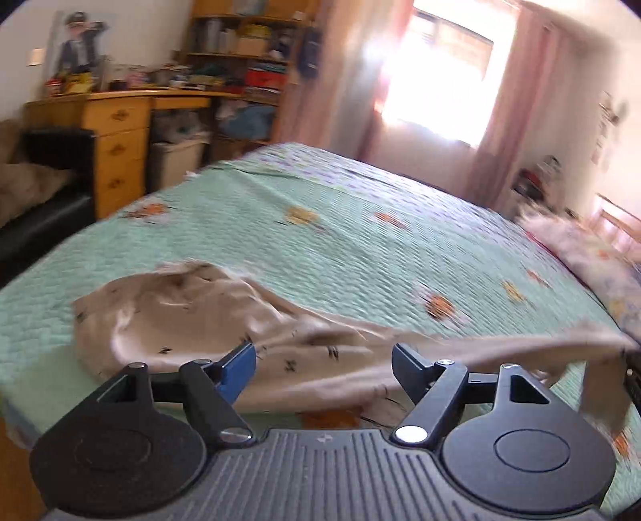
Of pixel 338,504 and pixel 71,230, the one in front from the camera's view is pixel 338,504.
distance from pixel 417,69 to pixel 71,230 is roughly 283.1 centimeters
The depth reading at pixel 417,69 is 216.4 centimeters.
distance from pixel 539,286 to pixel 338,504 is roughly 101.2 centimeters
